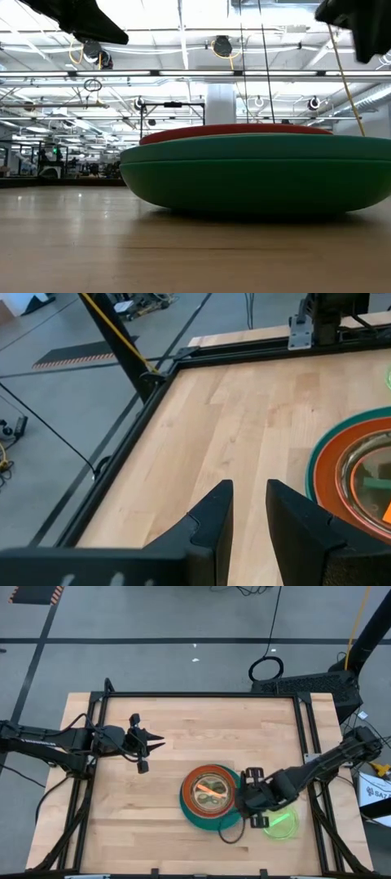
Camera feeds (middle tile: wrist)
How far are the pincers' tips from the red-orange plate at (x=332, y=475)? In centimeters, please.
26.3 centimeters.

